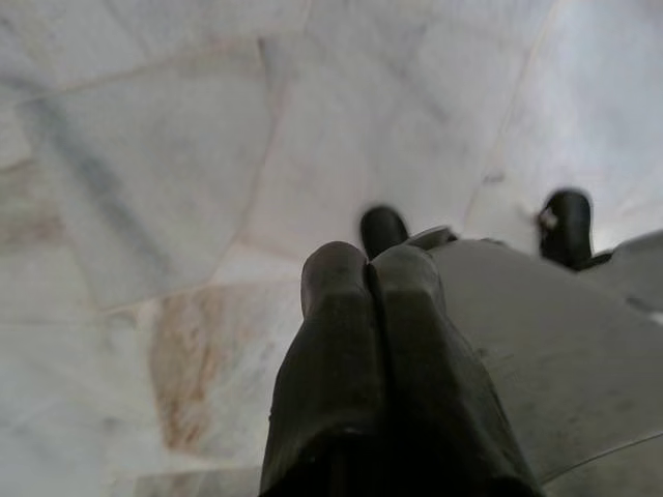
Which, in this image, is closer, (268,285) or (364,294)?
(364,294)

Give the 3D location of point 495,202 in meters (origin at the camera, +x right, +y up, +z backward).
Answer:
(0.249, 0.062, -0.637)

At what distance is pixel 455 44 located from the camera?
0.601 m

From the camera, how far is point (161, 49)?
60.0cm

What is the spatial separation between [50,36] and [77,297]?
382 millimetres

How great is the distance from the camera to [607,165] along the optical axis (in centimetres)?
63.7

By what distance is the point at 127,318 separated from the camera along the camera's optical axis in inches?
26.40

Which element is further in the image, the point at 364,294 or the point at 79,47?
the point at 79,47

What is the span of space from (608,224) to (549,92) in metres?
0.225

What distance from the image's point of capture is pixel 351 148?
0.621 meters

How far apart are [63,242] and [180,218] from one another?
186 millimetres

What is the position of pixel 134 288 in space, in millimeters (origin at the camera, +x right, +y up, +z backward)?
(-307, -70, -661)

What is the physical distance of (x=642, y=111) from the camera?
62.6 cm

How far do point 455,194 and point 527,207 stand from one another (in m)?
0.116

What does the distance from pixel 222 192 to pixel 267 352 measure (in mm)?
264

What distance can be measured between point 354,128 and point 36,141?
465 mm

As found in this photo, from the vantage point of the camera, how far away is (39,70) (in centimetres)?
60.6

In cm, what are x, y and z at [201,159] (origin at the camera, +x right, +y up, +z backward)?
(-19.1, 12.3, -62.5)

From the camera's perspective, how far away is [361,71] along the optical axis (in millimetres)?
605

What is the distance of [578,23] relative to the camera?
0.604 metres
